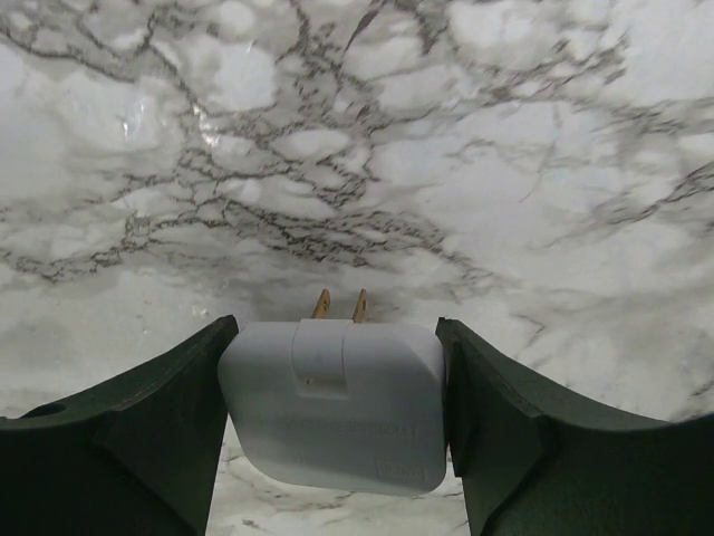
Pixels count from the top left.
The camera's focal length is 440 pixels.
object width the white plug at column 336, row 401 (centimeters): 6.2
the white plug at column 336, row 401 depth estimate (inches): 4.6
